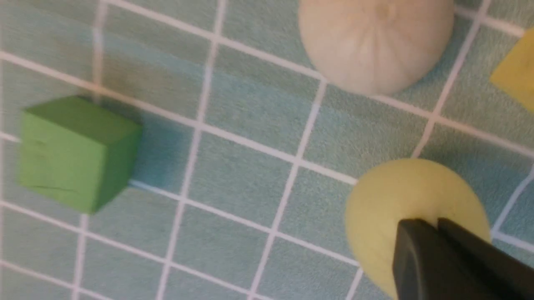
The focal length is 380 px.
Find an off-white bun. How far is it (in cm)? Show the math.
Position in the image: (375, 41)
Edge pixels: (304, 47), (445, 47)
Span in pixels = 445 - 304 = 141 px
Physical span ≈ 4.7 cm
Depth = focal length * physical span / span in pixels = 380 * 4.7 / 141 = 12.7 cm
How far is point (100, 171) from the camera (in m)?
0.152
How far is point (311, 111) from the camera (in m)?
0.164
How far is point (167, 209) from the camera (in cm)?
19.1
